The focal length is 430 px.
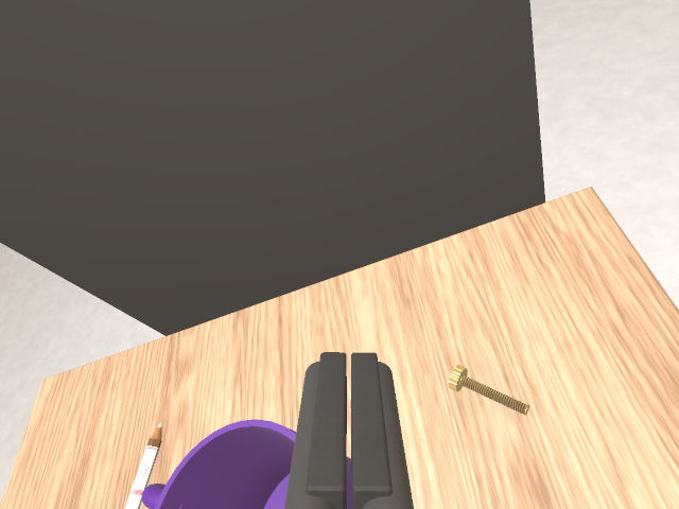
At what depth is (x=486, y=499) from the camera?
0.705ft

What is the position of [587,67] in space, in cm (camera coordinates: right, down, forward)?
(92.2, -69.7, 159.2)

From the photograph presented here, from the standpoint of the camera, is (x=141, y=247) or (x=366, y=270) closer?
(x=366, y=270)

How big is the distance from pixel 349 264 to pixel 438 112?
0.716 ft

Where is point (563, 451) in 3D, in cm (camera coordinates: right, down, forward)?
(11.2, 9.8, 21.3)

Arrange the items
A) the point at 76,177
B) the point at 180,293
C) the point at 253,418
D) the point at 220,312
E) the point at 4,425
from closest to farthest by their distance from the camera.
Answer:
the point at 253,418, the point at 76,177, the point at 180,293, the point at 220,312, the point at 4,425

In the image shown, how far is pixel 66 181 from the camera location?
0.385 meters

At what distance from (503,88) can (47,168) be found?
397mm

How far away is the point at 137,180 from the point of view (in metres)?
0.392

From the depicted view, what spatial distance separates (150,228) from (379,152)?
24.6 centimetres

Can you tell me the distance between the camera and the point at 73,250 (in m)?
0.454

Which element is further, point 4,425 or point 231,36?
point 4,425

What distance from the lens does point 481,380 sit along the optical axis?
0.812 feet

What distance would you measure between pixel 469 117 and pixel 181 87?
0.790 ft

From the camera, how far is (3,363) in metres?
2.102

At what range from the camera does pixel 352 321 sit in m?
0.305

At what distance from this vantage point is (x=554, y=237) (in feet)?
0.910
